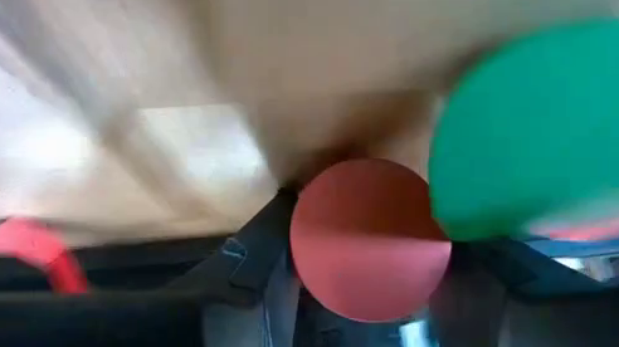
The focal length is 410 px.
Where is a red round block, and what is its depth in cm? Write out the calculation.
Position in the image: (369, 239)
Edges: (335, 165), (399, 320)
Apparent span = √((399 − 335)² + (320 − 165)²) = 168 px
Real span ≈ 3.2 cm
Distance from the camera = focal length × real span / apparent span = 410 × 3.2 / 168 = 7.8 cm
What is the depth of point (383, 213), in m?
0.081
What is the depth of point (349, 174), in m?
0.084
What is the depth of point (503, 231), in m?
0.070
